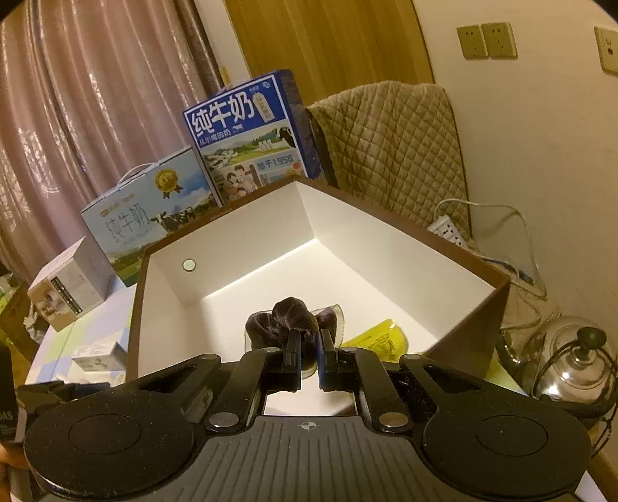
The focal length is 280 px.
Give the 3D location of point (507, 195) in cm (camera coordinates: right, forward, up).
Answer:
(53.2, 61.8, 19.4)

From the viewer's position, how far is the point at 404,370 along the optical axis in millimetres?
81

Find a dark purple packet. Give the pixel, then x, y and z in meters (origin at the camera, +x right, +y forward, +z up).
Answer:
(285, 320), at (-0.011, 0.137, -0.025)

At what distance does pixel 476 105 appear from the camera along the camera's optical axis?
1.849 ft

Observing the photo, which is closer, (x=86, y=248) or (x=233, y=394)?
(x=233, y=394)

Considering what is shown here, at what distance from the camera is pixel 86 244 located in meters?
0.553

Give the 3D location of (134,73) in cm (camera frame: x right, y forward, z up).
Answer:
(-84.4, 98.4, 95.1)

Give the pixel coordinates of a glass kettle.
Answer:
(580, 359)

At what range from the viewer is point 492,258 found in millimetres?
736

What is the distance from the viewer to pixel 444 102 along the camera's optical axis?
2.086ft

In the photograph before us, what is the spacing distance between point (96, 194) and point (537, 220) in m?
1.810

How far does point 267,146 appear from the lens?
0.511 m

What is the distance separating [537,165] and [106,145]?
1.712 metres

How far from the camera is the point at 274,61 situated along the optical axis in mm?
531

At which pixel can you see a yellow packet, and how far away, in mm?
[378, 336], 266 mm

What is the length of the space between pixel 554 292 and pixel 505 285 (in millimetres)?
666

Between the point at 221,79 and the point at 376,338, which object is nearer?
the point at 376,338

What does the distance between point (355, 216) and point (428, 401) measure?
0.252m

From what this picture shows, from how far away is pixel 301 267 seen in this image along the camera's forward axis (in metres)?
0.422
